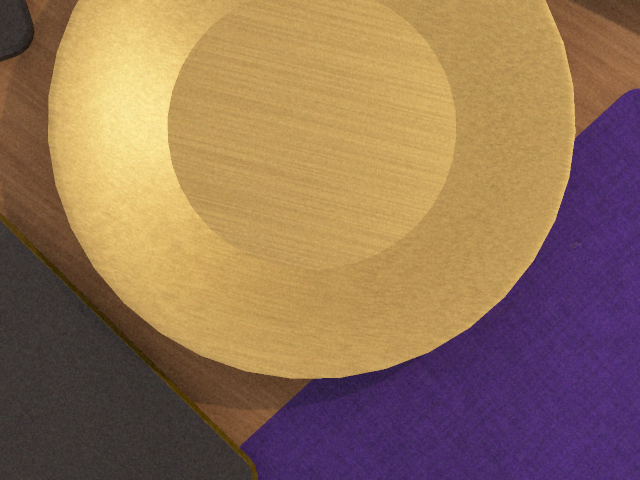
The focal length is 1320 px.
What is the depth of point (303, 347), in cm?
49.7
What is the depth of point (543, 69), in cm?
50.9
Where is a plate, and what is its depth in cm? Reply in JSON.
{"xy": [311, 168], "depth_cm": 52.2}
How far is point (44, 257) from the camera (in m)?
0.515
